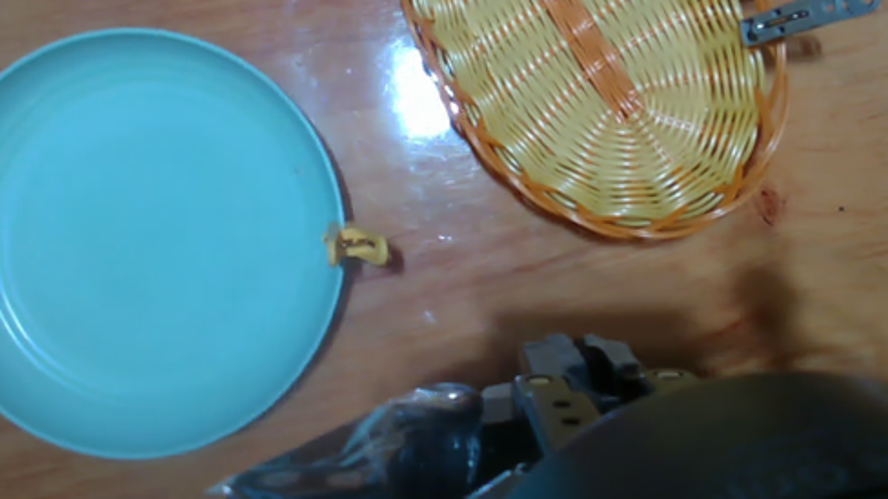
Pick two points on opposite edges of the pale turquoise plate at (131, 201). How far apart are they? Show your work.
Physical size: about 19.9 cm
Edges: (131, 30), (131, 458)
Size in the image = 458 - 30 = 428 px
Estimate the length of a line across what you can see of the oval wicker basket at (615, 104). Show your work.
Physical size: about 14.7 cm
Edges: (417, 40), (741, 40)
Size in the image = 741 - 417 = 324 px
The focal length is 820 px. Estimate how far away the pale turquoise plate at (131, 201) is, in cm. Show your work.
Depth = focal length * physical size / size in the image = 820 * 19.9 / 428 = 38.1 cm
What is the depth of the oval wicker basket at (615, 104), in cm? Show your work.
Depth = focal length * physical size / size in the image = 820 * 14.7 / 324 = 37.2 cm
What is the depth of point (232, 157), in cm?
40.5
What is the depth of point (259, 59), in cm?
40.9
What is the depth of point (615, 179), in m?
0.391
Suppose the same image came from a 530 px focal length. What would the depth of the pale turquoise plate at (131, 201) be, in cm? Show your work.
Depth = focal length * physical size / size in the image = 530 * 19.9 / 428 = 24.6 cm
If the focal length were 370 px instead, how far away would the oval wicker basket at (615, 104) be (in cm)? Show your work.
Depth = focal length * physical size / size in the image = 370 * 14.7 / 324 = 16.8 cm
